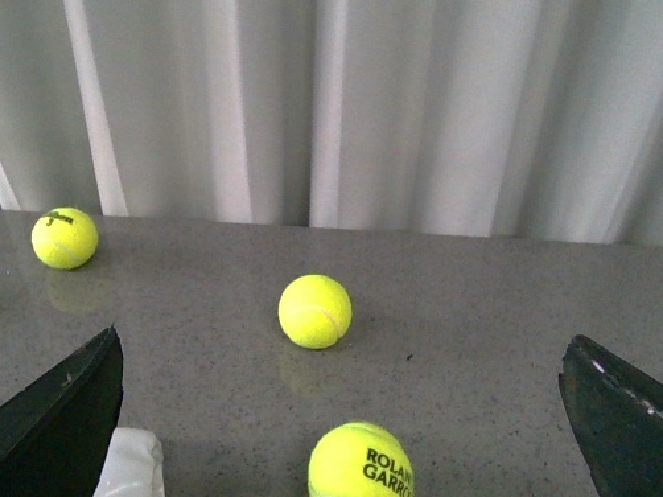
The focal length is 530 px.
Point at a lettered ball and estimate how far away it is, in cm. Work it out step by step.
Location: (358, 477)
Opposite edges: (308, 480), (414, 480)
Apparent size = 414 − 308 = 106 px
Actual size ≈ 6.7 cm
Distance from the camera = focal length × actual size ÷ apparent size = 530 × 6.7 ÷ 106 = 33.5 cm
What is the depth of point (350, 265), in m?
0.628
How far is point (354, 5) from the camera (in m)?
0.536
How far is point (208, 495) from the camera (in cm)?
36.9
